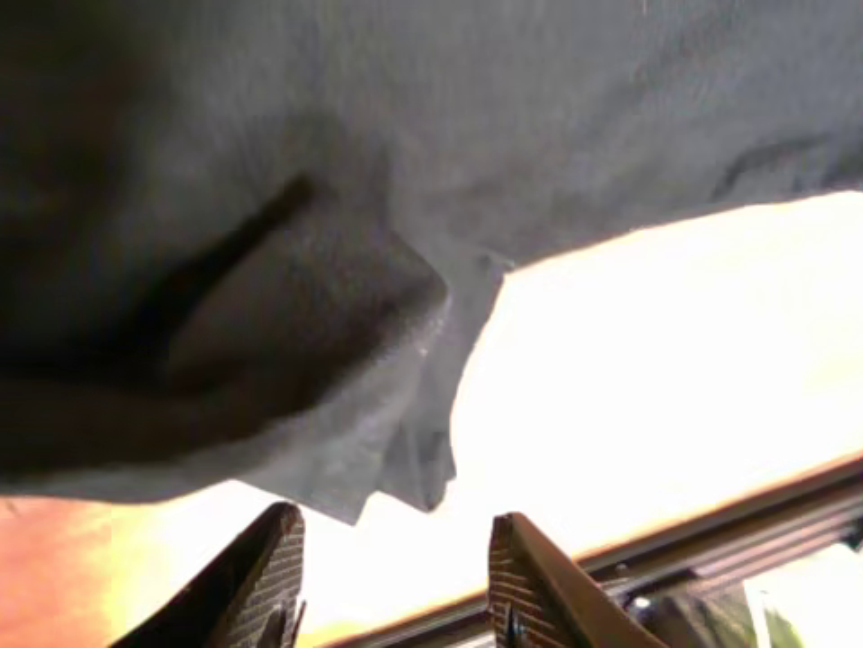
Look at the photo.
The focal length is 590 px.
Input: Compute the lateral displacement of the garment seen at (189, 209) from the center of the fingertips. Answer in meters.
Output: Approximately 0.044 m to the left.
Input: 0.03 m forward along the gripper axis — would that still leave it short of the garment seen at (189, 209)? Reply YES or NO.
Output: YES
